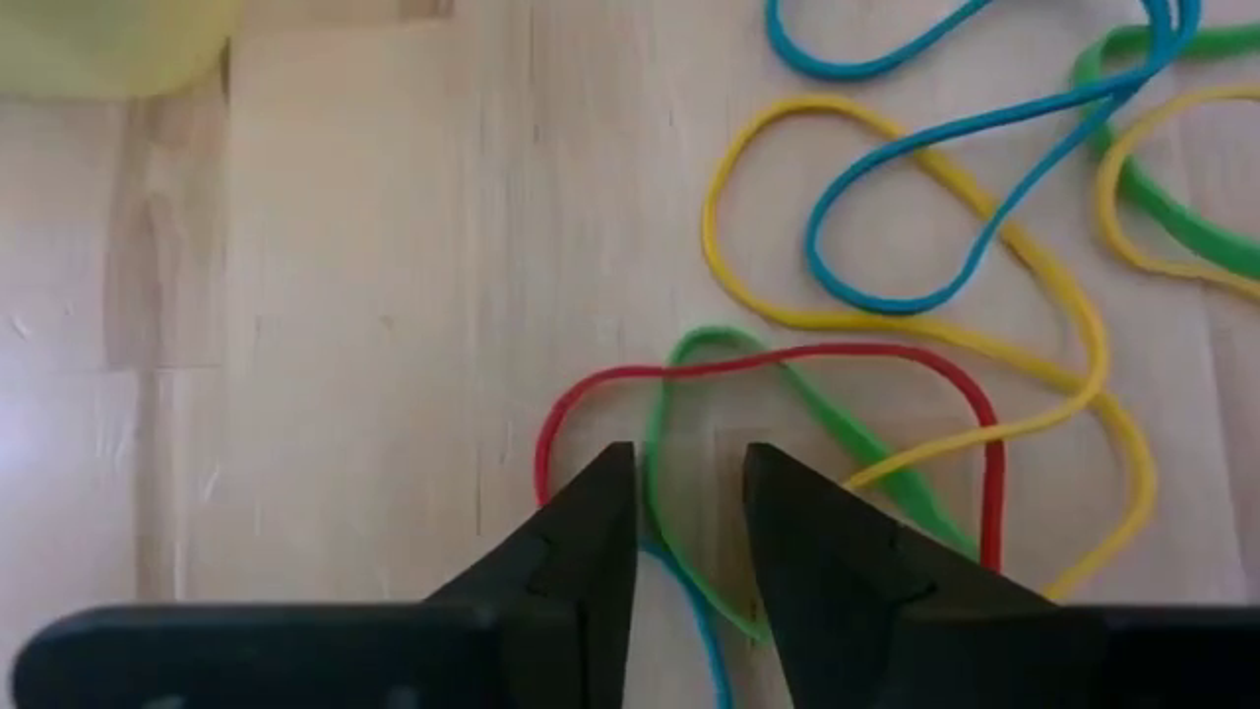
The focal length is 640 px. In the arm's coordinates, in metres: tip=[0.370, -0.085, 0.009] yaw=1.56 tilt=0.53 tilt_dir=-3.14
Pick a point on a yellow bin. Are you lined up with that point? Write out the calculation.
Yellow bin: at (85, 48)
Going straight down, the gripper lands at: (694, 471)
Error right in the image ≈ -0.096 m
Error up in the image ≈ 0.066 m
Image right, in the arm's axes = (cos(yaw), sin(yaw)) = (cos(1.56), sin(1.56)) = (0.011, 1.000)
Image up, in the arm's axes = (-sin(yaw), cos(yaw)) = (-1.000, 0.011)
Move = error right × image right + error up × image up = -0.096 × (0.011, 1.000) + 0.066 × (-1.000, 0.011) = (-0.067, -0.095) m
Target = tip + move = (0.370, -0.085) + (-0.067, -0.095) = (0.303, -0.180) m
Distance to move = √((-0.067)² + (-0.095)²) = 0.116 m
Lined up (within 0.02 m)? 0.116 ≥ 0.02, so no
